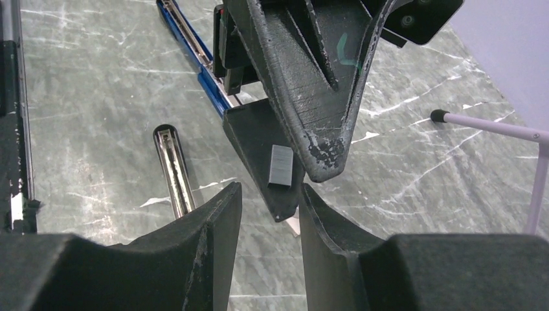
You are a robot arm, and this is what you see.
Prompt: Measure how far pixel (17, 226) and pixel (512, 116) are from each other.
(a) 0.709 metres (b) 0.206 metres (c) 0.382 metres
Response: a

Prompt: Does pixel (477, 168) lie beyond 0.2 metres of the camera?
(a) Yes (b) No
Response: a

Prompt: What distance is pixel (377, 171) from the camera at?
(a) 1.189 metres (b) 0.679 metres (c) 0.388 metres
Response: c

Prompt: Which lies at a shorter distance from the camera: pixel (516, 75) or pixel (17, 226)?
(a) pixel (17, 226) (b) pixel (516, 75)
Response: a

